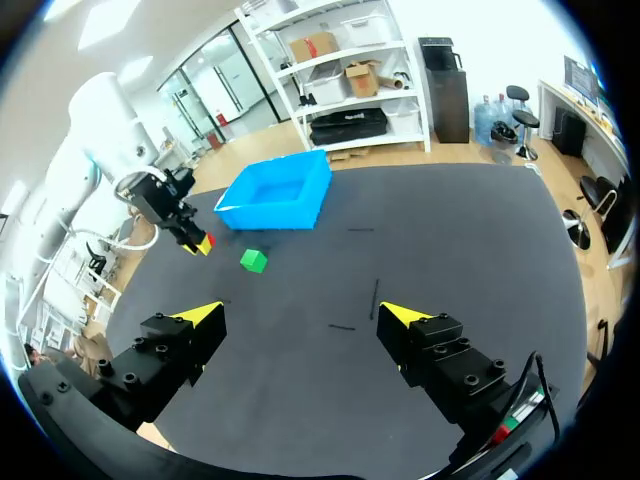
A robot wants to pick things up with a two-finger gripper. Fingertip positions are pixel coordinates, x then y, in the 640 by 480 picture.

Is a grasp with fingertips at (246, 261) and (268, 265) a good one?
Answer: Yes

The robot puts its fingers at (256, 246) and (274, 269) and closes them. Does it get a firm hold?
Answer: No

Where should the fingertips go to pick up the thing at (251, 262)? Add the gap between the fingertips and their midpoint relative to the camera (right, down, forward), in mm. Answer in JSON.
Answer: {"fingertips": [[247, 277], [265, 250]], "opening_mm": 62, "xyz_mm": [-94, 56, 376]}

